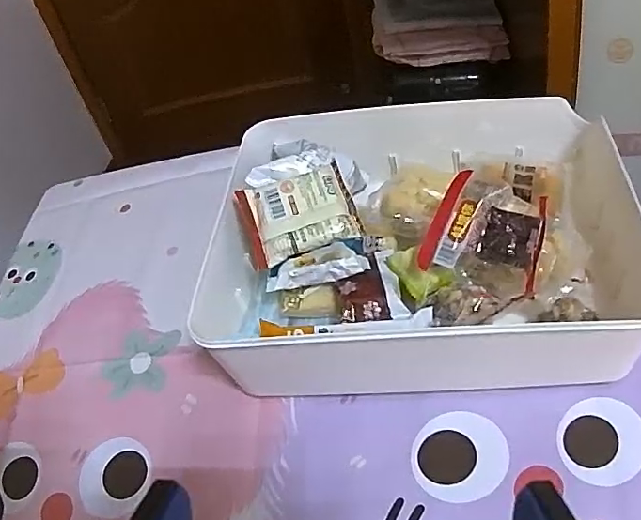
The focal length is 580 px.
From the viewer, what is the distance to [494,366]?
361 mm

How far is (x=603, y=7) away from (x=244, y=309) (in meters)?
0.785

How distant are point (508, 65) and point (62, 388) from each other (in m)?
1.075

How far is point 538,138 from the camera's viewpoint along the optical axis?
49.5 cm

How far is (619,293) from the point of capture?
1.307 ft

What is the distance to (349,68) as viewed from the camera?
1.643m

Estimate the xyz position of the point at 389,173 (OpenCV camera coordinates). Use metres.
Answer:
(0.065, -0.084, 0.547)

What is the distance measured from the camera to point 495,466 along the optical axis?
13.91 inches

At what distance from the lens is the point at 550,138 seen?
0.492 m

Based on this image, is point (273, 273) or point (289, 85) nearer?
point (273, 273)

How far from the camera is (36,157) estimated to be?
1.452 meters

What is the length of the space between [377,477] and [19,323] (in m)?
0.416

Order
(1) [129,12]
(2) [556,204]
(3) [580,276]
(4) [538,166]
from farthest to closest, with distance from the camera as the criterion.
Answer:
1. (1) [129,12]
2. (4) [538,166]
3. (2) [556,204]
4. (3) [580,276]

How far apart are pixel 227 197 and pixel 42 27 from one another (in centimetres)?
142.3

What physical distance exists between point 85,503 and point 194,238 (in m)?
0.278

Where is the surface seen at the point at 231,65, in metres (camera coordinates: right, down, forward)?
(-0.267, -0.587, 1.641)

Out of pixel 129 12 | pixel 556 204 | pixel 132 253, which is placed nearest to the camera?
pixel 556 204

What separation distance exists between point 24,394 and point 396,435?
35.2 centimetres

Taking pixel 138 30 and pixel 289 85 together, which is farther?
pixel 289 85

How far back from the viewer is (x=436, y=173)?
0.503 m

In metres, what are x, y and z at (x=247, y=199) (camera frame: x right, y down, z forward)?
(-0.058, -0.049, 0.453)

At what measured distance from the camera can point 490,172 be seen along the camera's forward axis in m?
0.485

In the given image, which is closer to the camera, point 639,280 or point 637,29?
point 639,280
